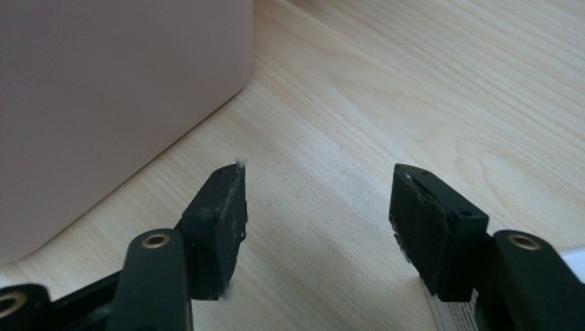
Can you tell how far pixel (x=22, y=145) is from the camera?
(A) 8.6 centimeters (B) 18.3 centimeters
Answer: A
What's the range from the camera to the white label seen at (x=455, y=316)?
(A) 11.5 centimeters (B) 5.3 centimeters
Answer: A
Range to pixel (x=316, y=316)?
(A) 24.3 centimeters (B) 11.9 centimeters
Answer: B
